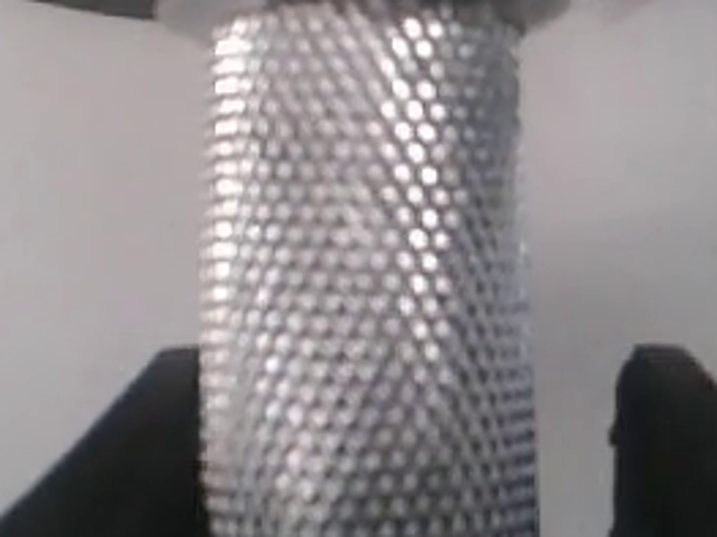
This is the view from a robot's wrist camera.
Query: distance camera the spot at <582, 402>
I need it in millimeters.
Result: 178
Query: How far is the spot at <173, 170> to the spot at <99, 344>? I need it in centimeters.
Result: 2.4
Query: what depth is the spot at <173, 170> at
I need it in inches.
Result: 7.0
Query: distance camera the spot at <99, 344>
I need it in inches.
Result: 6.7
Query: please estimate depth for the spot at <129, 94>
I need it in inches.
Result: 7.0
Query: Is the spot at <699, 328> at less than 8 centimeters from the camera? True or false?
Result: false
